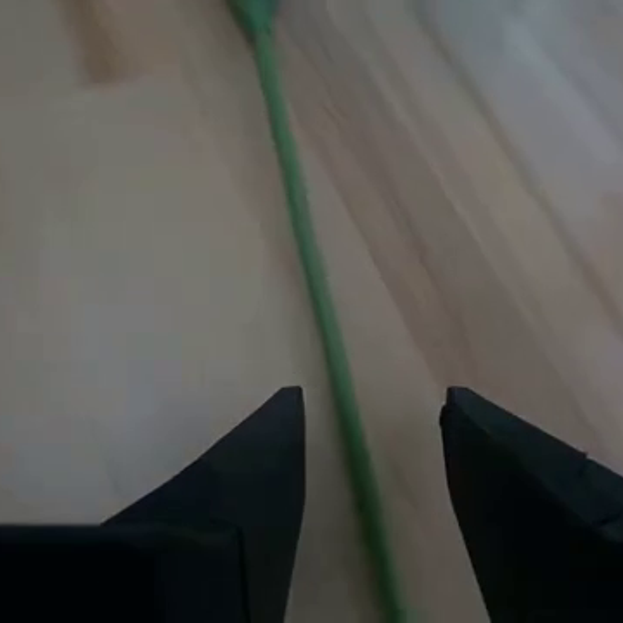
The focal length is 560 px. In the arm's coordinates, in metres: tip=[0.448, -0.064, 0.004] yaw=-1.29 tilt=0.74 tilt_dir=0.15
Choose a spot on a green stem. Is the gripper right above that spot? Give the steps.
Green stem: pixel (321, 312)
Where the gripper would land: (368, 418)
Offset right in the picture ≈ -0.011 m
Offset up in the picture ≈ 0.024 m
Picture right, in the arm's axes = (cos(yaw), sin(yaw)) = (cos(-1.29), sin(-1.29)) = (0.277, -0.961)
Picture up, in the arm's axes = (-sin(yaw), cos(yaw)) = (0.961, 0.277)
Move = offset right * picture right + offset up * picture up = -0.011 * (0.277, -0.961) + 0.024 * (0.961, 0.277) = (0.020, 0.017) m
New position = tip + move = (0.448, -0.064) + (0.020, 0.017) = (0.468, -0.047) m
Distance to move = sqrt(0.020^2 + 0.017^2) = 0.026 m
Lined up (within 0.02 m)? 0.026 >= 0.02, so no
